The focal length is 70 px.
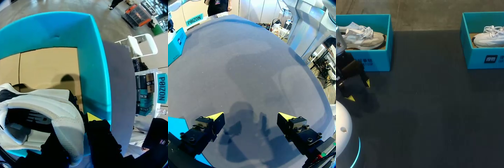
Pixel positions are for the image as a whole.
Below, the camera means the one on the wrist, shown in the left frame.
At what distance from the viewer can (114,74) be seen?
29.0cm

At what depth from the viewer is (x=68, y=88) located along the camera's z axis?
0.224 m

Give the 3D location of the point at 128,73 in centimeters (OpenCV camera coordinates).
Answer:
(22.1, -5.6, 32.1)

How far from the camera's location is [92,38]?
126 mm

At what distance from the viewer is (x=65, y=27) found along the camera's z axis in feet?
0.459

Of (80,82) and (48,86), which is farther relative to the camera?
(80,82)

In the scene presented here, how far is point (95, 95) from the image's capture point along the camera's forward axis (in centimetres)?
14.6

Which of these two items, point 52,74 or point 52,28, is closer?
point 52,28

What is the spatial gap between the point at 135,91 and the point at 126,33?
228.8 cm

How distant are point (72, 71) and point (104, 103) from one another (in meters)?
0.152

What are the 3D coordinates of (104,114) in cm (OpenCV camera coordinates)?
(3.7, 5.4, 11.9)

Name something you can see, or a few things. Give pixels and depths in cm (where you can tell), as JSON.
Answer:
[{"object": "white shoe", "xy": [35, 105]}, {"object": "teal shoebox", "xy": [99, 70], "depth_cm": 12.3}]

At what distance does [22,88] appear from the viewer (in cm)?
17.6

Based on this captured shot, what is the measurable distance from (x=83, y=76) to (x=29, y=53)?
20.3 cm

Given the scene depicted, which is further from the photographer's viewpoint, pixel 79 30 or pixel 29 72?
pixel 29 72

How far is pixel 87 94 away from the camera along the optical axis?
185 mm

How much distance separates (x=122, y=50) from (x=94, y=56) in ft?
0.972

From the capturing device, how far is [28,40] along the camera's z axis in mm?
139
